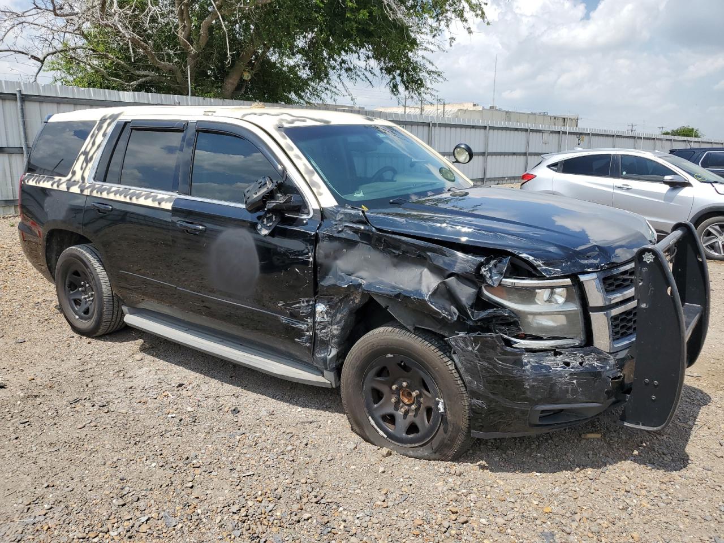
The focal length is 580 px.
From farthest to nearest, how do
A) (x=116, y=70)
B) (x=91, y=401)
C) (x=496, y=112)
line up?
(x=496, y=112) > (x=116, y=70) > (x=91, y=401)

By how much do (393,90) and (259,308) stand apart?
63.8 ft

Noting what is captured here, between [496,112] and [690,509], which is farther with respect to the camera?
[496,112]

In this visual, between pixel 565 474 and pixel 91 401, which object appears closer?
pixel 565 474

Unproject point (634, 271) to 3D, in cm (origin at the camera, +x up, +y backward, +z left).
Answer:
(0, -303, -141)

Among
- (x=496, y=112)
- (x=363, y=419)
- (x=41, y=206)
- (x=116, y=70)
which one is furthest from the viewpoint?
(x=496, y=112)

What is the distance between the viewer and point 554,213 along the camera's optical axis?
3.51 metres

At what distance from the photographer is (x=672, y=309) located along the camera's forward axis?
286cm

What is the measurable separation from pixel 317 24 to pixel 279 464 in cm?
1666

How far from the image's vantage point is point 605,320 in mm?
2910

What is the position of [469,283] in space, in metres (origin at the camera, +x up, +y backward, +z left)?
(-0.06, -2.92, -0.54)

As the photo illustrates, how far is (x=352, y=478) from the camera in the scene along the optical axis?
124 inches

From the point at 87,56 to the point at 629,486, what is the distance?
62.0ft

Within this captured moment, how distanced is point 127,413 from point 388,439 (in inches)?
71.3

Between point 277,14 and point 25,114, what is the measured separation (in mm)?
8457

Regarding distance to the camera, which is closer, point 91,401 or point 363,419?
point 363,419

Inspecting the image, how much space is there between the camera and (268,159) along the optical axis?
3.77 m

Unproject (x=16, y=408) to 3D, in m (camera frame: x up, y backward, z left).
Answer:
(-0.93, -3.97, 2.35)

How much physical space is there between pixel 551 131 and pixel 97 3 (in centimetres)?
1687

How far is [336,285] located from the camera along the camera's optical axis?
11.0ft

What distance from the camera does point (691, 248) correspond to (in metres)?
3.66

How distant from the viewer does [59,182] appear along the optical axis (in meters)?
5.11

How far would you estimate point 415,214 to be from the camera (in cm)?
338
